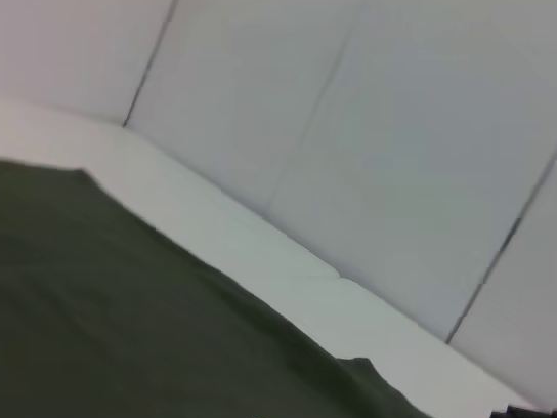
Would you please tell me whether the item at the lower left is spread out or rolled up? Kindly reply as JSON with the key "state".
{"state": "spread out"}

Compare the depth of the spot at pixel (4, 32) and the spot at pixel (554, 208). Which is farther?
the spot at pixel (4, 32)

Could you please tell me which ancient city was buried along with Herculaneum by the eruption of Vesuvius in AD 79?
The city was Pompeii.

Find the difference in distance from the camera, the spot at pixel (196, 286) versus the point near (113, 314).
136 millimeters

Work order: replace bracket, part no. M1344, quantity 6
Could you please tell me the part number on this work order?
Part no. M1344

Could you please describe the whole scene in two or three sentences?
A dark, olive-toned piece of fabric lies across a plain white surface, filling the lower left of the view. Behind it stands a pale wall or partition with several slanted seams, and the camera appears tilted.

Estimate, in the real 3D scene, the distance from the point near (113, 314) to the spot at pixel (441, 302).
549 millimeters

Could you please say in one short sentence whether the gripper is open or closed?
I can't tell, because too little of the gripper is in view.

